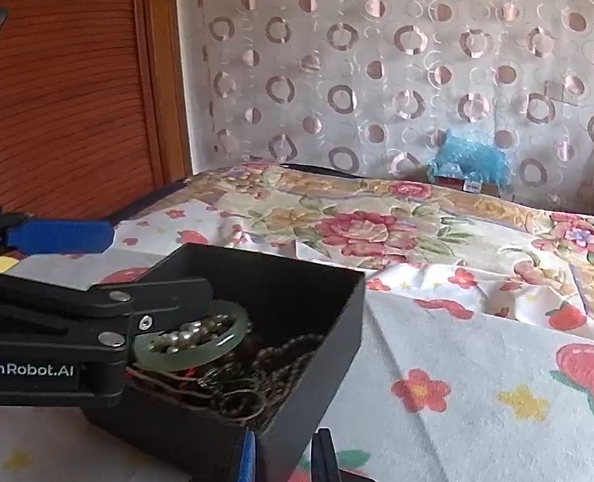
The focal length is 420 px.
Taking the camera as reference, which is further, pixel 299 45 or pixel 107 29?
pixel 299 45

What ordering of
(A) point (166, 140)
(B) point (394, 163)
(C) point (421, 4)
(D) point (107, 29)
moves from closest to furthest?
(D) point (107, 29)
(A) point (166, 140)
(C) point (421, 4)
(B) point (394, 163)

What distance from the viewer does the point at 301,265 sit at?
252mm

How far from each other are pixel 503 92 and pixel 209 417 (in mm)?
2027

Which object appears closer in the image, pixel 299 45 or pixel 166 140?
pixel 166 140

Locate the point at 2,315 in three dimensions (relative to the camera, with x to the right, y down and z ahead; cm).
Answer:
(-7.4, 1.4, 8.6)

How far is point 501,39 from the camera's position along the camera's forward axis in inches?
63.65

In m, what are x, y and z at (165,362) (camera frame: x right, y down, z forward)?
(-0.071, 0.064, 0.213)

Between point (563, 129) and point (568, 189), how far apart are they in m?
0.289

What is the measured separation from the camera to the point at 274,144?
223.5 centimetres

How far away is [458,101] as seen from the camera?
183.4 centimetres

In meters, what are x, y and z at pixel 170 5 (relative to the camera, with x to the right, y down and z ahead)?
(-0.654, -1.336, 1.986)

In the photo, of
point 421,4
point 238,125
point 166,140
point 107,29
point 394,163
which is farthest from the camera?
point 238,125

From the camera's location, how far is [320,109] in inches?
81.48

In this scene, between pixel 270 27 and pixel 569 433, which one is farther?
pixel 270 27

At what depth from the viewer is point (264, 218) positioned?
1190 millimetres

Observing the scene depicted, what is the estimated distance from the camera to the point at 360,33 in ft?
6.027

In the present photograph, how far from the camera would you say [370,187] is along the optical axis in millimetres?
1378

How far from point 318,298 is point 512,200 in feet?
6.236

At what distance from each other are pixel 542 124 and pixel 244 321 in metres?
1.958

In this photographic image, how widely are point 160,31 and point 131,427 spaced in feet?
7.433

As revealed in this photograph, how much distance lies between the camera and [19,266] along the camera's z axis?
411 millimetres

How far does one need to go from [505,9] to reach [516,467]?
200.6 cm
